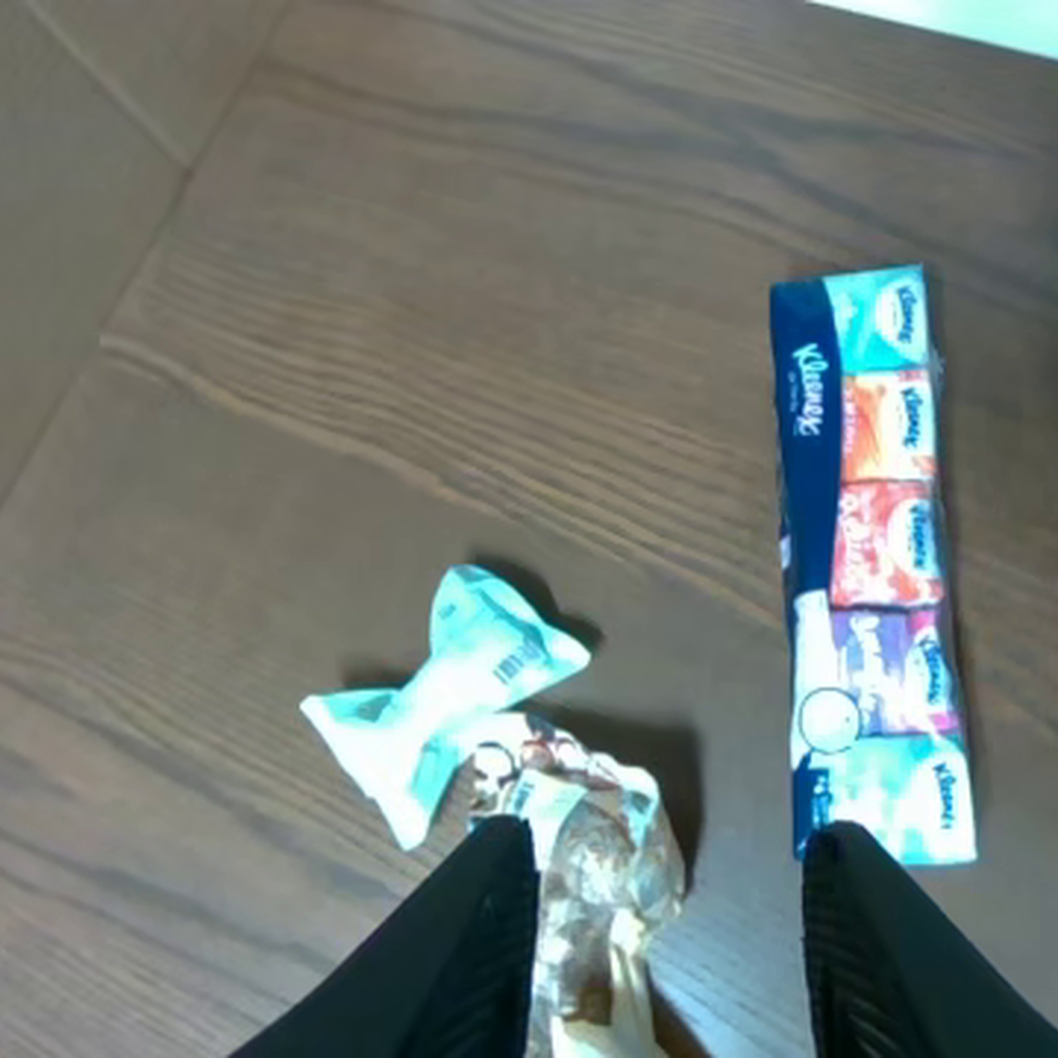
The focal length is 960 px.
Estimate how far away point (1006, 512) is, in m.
0.470
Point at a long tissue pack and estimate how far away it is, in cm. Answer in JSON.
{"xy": [877, 730], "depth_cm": 39.6}
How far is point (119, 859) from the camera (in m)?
0.496
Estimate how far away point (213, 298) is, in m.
0.575
